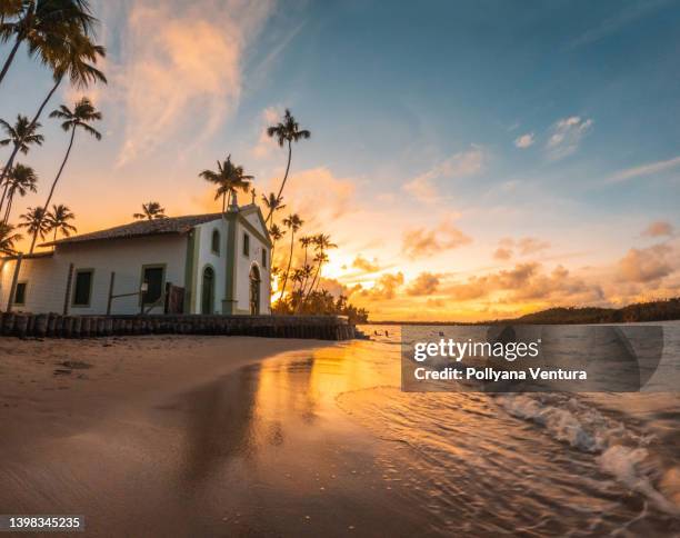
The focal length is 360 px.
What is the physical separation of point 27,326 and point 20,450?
804 centimetres

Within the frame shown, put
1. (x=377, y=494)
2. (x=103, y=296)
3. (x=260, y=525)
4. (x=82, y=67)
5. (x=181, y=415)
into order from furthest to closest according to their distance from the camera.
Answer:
(x=103, y=296), (x=82, y=67), (x=181, y=415), (x=377, y=494), (x=260, y=525)

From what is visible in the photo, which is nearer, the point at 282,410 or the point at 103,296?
the point at 282,410

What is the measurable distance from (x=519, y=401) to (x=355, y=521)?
4811 millimetres

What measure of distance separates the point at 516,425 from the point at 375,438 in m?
2.08

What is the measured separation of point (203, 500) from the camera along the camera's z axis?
1739mm

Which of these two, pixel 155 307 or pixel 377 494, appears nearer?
pixel 377 494

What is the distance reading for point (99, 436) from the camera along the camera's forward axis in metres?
2.53

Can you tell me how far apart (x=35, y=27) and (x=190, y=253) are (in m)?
10.3

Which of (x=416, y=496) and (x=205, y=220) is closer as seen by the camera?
(x=416, y=496)

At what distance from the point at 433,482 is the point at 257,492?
1090mm

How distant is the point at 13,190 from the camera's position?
36750mm

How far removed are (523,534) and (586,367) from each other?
1439 cm

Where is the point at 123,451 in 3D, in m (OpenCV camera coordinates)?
(-1.38, 1.17, 2.28)

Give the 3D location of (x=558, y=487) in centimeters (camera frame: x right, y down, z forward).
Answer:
(146, 146, 240)

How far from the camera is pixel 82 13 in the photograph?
46.9 ft

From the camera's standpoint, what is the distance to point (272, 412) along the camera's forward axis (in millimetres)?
3545

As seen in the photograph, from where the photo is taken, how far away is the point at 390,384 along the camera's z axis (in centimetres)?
631

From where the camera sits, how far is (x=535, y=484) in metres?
2.41

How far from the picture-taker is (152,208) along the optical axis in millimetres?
48219

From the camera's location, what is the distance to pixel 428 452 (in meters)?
2.81

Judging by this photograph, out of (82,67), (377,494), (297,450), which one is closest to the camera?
(377,494)

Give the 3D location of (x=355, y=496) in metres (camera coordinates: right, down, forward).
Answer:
(0.08, 1.22, 1.93)
